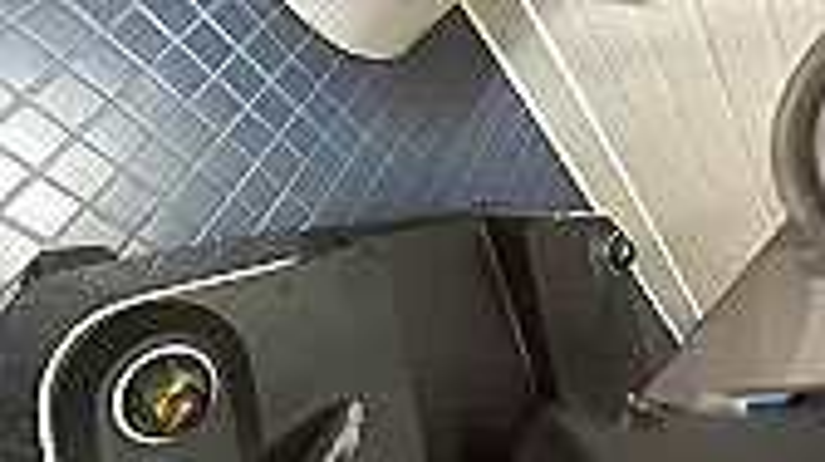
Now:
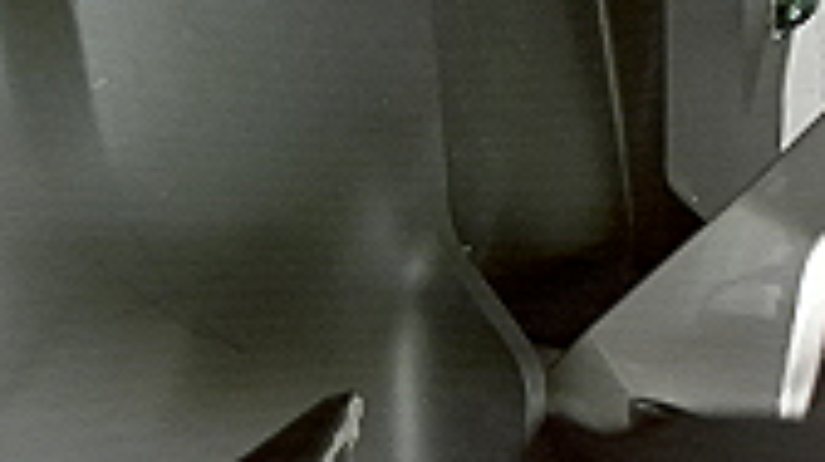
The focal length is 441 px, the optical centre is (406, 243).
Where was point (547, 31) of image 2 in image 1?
[470, 319]
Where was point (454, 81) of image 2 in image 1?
[420, 374]
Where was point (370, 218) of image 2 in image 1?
out of view
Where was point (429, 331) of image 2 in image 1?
out of view
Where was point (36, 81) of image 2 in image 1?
out of view
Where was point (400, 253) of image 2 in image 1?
out of view
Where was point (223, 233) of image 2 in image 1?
out of view
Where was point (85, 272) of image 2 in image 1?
out of view
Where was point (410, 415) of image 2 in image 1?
out of view
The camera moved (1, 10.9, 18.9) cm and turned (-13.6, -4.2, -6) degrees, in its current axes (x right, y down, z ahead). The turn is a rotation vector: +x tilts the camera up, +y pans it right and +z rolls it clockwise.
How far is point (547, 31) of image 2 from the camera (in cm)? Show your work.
Same point in image 1: (470, 319)
Lens distortion: small
Corrected for the turn = (470, 319) rotated by (13.6, 4.2, 6) degrees = (500, 222)
Disparity in y = 222 − 31 = 191 px
Pixels from centre = 222 − 243 = -21 px
Depth = (focal length × move down − pixels from centre × move ahead) ÷ disparity = (441 × 10.9 − (-21) × 18.9) ÷ 191 = (4806.9 − (-396.9)) ÷ 191 = 5203.8 ÷ 191 = 27.2 cm
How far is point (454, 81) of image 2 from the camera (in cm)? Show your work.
Same point in image 1: (420, 374)
Lens distortion: small
Corrected for the turn = (420, 374) rotated by (13.6, 4.2, 6) degrees = (443, 268)
Disparity in y = 268 − 81 = 187 px
Pixels from centre = 268 − 243 = 25 px
Depth = (focal length × move down − pixels from centre × move ahead) ÷ disparity = (441 × 10.9 − 25 × 18.9) ÷ 187 = (4806.9 − 472.5) ÷ 187 = 4334.4 ÷ 187 = 23.2 cm
